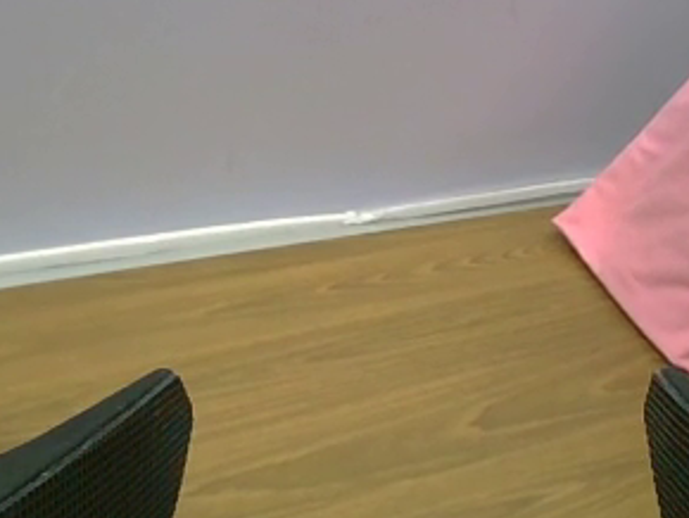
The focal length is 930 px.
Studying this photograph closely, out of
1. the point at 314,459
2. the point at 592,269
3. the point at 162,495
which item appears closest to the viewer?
the point at 162,495

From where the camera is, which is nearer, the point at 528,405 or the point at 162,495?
the point at 162,495

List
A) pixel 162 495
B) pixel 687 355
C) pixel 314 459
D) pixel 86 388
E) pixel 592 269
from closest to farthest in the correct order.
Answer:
pixel 162 495 → pixel 314 459 → pixel 86 388 → pixel 687 355 → pixel 592 269

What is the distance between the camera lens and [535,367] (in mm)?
669

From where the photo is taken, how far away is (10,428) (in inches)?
23.25

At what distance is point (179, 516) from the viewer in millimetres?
543

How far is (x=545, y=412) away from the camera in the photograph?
631 millimetres

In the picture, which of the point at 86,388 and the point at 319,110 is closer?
the point at 86,388

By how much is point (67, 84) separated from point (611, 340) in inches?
17.48

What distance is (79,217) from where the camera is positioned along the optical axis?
750 millimetres

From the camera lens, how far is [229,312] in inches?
27.54

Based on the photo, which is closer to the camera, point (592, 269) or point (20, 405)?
point (20, 405)

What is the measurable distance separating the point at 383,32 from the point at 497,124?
0.154m

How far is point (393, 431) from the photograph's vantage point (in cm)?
60.8

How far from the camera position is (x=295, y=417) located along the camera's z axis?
2.012 feet

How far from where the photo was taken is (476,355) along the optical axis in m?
0.675

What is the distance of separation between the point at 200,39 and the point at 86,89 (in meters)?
0.089

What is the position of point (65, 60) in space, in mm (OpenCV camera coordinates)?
(-194, -139, 681)

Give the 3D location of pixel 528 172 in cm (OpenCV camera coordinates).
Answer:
(18.0, -8.4, 89.4)

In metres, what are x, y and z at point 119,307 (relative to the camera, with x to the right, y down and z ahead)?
(-0.161, 0.036, 0.697)

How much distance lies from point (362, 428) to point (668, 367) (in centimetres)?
24.5

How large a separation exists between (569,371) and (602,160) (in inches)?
12.91

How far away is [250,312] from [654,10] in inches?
18.53
